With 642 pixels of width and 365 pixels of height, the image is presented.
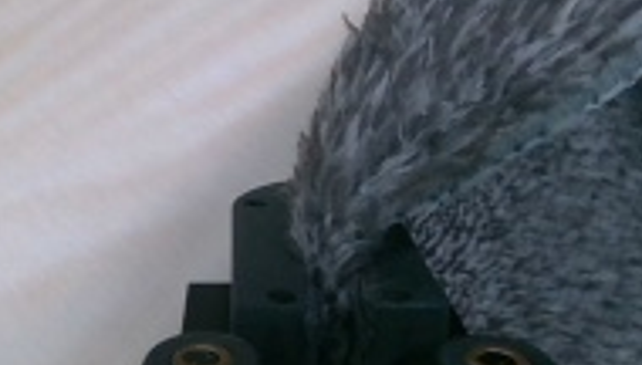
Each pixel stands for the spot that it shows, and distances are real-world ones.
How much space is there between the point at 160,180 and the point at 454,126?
7.8cm

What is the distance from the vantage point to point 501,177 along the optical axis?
0.15 metres

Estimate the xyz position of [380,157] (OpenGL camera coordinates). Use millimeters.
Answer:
(7, 3, -96)

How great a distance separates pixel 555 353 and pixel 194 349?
0.08 metres

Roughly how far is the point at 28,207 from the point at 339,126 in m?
0.08

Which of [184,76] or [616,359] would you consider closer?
[616,359]

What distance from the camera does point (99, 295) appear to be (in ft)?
0.47

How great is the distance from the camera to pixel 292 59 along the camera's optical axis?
6.54 inches

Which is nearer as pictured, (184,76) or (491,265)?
(491,265)

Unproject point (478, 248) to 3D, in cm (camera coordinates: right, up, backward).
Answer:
(2.9, -1.2, -14.0)

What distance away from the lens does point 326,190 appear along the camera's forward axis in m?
0.10

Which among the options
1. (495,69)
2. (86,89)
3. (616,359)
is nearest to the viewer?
(495,69)

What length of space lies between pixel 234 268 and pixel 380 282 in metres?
0.02

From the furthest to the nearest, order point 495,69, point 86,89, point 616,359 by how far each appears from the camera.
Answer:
point 86,89
point 616,359
point 495,69

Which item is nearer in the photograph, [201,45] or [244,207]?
[244,207]

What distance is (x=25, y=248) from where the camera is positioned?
0.475ft

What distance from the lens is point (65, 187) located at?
15.0cm

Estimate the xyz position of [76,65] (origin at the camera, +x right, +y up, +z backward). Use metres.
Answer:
(-0.056, 0.026, -0.162)

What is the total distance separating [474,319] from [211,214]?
56 mm

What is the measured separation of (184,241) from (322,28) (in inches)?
2.33

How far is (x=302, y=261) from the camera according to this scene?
0.09m

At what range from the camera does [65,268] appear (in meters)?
0.14

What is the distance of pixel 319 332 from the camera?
8.9 centimetres
